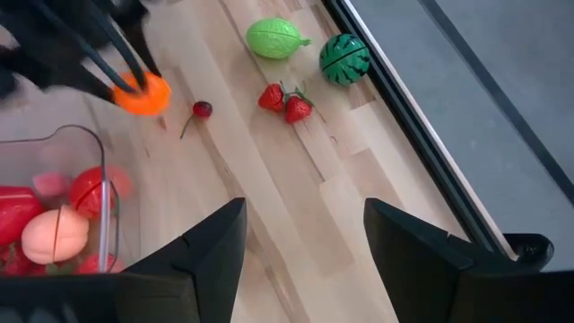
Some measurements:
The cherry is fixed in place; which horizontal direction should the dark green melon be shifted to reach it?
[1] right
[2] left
[2] left
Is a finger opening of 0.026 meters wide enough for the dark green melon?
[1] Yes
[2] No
[2] No
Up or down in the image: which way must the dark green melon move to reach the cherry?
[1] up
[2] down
[2] down
